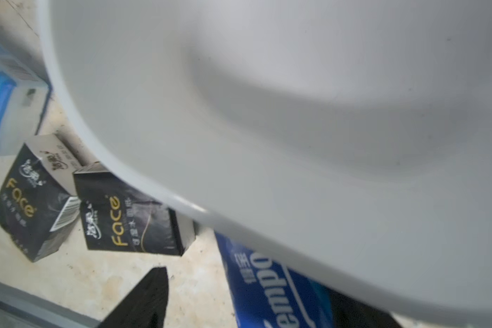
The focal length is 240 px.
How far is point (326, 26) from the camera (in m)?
0.11
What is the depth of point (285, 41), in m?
0.11
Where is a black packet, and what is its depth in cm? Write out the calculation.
Location: (128, 222)
Endpoints: (78, 196), (173, 254)
Size in pixels = √((173 - 78)² + (254 - 196)²) = 111 px
Real size ≈ 6.2 cm
Distance from the camera = focal length · real size / size in pixels = 240 · 6.2 / 111 = 13.4 cm
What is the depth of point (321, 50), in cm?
11.1
